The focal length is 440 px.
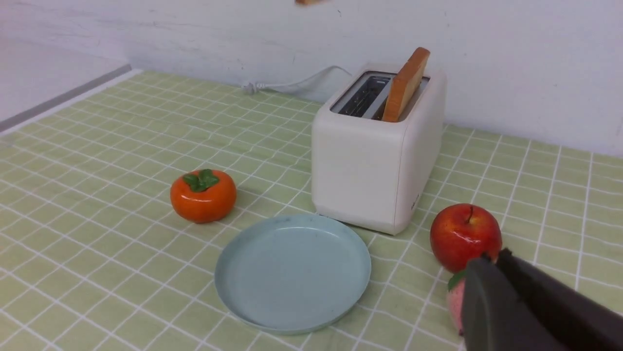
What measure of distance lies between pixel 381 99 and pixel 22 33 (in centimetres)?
141.5

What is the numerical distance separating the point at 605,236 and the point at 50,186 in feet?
2.769

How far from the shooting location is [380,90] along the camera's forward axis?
605mm

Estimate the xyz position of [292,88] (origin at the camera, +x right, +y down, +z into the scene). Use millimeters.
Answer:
(-64, -216, 1004)

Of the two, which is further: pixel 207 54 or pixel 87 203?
pixel 207 54

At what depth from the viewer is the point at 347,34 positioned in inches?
34.18

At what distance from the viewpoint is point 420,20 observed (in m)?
0.784

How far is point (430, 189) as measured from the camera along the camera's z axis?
0.685 m

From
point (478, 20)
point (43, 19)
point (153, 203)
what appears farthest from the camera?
point (43, 19)

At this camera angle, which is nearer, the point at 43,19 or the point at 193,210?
the point at 193,210

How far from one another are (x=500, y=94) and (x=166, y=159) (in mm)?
605

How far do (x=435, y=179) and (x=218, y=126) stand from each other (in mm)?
441

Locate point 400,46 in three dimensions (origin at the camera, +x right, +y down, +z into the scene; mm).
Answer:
(148, -257, 828)

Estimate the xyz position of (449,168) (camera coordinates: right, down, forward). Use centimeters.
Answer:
(21.4, -2.5, 73.2)

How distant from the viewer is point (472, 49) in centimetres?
76.7

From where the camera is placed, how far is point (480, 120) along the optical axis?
82.9cm

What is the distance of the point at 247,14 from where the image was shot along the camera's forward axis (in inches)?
37.77

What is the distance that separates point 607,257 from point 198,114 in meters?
0.765

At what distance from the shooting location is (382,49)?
0.851 meters

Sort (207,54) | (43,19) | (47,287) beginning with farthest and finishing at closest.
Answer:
(43,19)
(207,54)
(47,287)

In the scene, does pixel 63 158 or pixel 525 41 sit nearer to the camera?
pixel 525 41

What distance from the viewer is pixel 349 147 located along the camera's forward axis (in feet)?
1.718

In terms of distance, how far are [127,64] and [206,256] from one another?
86.5 centimetres
